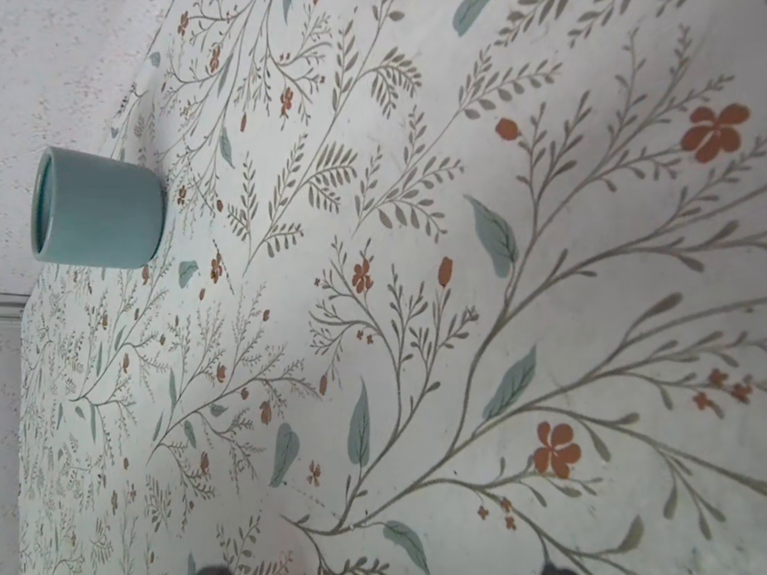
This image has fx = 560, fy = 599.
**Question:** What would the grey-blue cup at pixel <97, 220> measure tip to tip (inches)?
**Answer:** 4.1 in

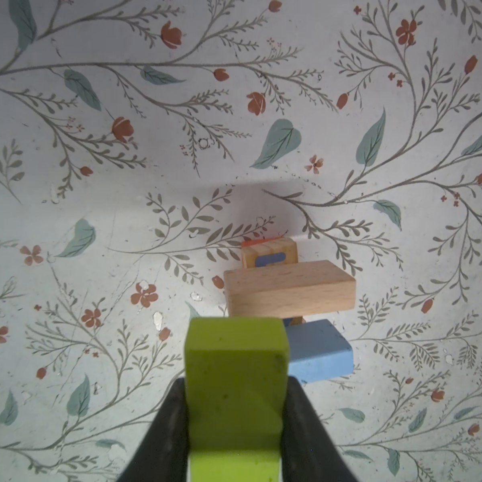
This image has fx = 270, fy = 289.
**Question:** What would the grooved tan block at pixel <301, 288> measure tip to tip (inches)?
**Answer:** 2.3 in

